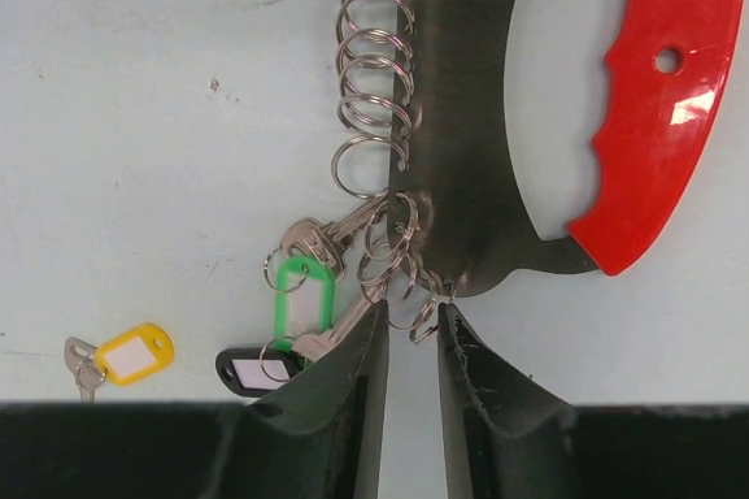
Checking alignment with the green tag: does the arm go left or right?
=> left
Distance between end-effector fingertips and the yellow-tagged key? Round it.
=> 15 cm
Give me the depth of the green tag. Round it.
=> 19 cm
